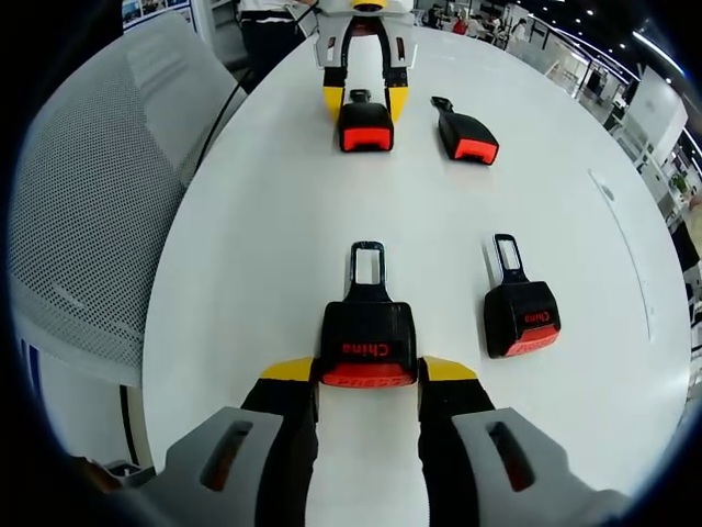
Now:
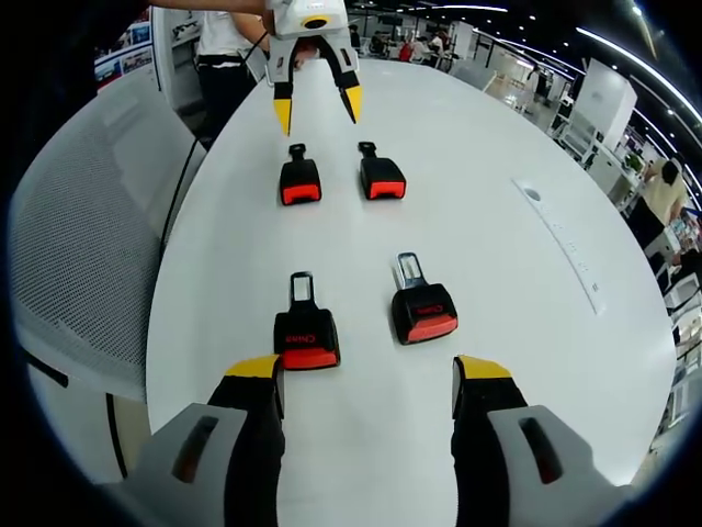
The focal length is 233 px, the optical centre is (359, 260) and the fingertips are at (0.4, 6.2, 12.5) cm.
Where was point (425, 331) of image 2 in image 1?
[527, 345]
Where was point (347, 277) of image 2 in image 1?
[427, 255]
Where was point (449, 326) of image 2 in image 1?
[550, 340]
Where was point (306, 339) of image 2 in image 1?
[375, 351]
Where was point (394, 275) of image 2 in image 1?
[486, 261]
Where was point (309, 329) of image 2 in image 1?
[381, 334]
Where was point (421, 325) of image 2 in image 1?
[526, 338]
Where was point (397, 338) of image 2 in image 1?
[486, 346]
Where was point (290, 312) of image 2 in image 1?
[348, 301]
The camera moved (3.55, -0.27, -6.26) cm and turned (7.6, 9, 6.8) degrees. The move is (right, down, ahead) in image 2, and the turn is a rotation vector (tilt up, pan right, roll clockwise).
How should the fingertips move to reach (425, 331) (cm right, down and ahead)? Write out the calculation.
In image 1: (527, 345)
Lens distortion: too large to triangulate
Depth by eye ≈ 17.8 cm
Right of the camera ≈ 5.4 cm
Down from the camera ≈ 5.8 cm
Offset = (right, down, depth) - fingertips = (5.4, 5.8, 17.8) - (0.4, 6.2, 12.5) = (5.0, -0.4, 5.3) cm
Between the fingers? no
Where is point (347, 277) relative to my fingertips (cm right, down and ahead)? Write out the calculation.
In image 1: (427, 255)
Lens distortion: small
Corrected for the turn = (427, 255) rotated by (-7.6, -9, -6.8) degrees = (390, 280)
Disparity in x = 390 - 347 = 43 px
Pixels from centre = 390 - 359 = 31 px
Depth = (focal length · move right - pixels from centre · move ahead) / disparity = (233 · 3.55 - 31 · (-6.26)) / 43 = (827.15 - (-194.06)) / 43 = 1021.21 / 43 = 23.7 cm
Right of the camera = (x - centre x) · depth / focal length = (347 - 359) · 23.7 / 233 = -1.2 cm
Down from the camera = (y - centre y) · depth / focal length = (277 - 260) · 23.7 / 233 = 1.7 cm
Offset = (right, down, depth) - fingertips = (-1.2, 1.7, 23.7) - (0.4, 6.2, 12.5) = (-1.6, -4.5, 11.2) cm
Between the fingers? no
